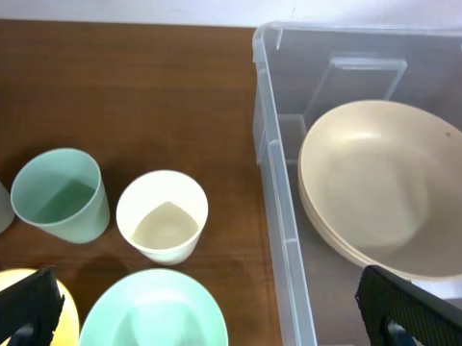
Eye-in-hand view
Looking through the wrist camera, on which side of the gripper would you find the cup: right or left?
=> Left.
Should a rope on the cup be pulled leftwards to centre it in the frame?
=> No.
